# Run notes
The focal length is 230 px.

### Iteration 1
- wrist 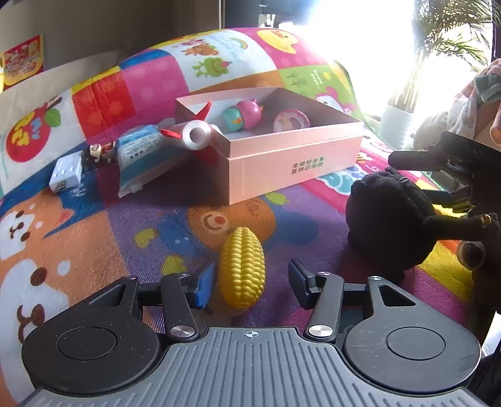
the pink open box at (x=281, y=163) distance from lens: 24 centimeters
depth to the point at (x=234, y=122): 36 centimeters
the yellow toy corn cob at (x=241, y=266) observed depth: 13 centimeters
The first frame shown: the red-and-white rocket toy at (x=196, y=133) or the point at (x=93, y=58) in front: the red-and-white rocket toy at (x=196, y=133)

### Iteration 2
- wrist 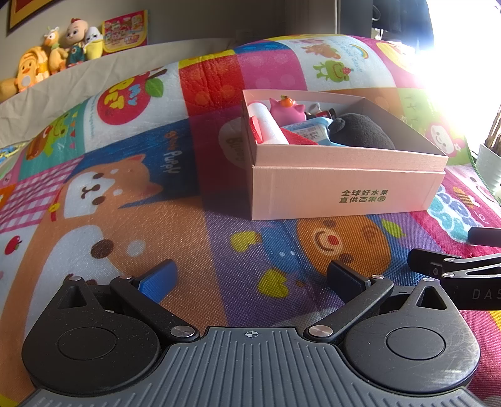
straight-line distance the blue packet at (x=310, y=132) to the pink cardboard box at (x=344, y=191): 7 centimeters
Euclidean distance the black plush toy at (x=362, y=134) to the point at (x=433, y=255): 13 centimeters
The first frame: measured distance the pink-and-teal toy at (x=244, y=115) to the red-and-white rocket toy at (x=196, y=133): 18 centimeters
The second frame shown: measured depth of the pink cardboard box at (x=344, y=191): 18 centimeters
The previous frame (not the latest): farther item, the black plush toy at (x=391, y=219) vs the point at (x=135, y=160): the point at (x=135, y=160)
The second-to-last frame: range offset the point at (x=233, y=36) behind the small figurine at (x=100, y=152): 14 centimeters
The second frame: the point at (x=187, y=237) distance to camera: 18 centimeters
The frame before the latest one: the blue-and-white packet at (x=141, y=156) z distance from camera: 24 centimeters
